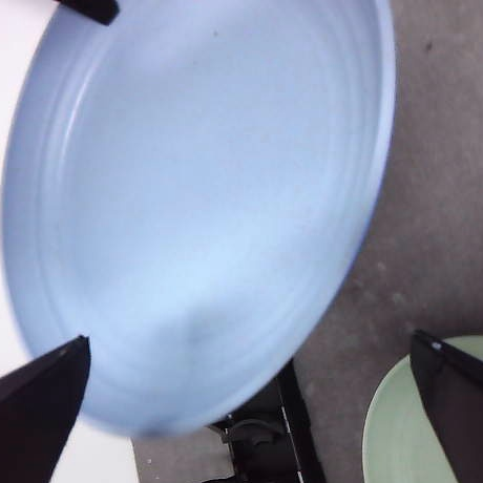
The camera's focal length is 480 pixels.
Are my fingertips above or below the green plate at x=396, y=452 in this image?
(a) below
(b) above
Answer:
(b) above
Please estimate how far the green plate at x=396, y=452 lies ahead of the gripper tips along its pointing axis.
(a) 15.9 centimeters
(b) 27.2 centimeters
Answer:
(a) 15.9 centimeters
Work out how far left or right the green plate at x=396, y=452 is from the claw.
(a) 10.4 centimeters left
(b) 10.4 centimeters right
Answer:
(b) 10.4 centimeters right
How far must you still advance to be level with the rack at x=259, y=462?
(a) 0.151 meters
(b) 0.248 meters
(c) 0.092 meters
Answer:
(b) 0.248 meters
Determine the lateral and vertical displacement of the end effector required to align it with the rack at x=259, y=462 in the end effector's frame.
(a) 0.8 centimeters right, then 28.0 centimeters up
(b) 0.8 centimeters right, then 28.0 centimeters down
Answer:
(b) 0.8 centimeters right, then 28.0 centimeters down
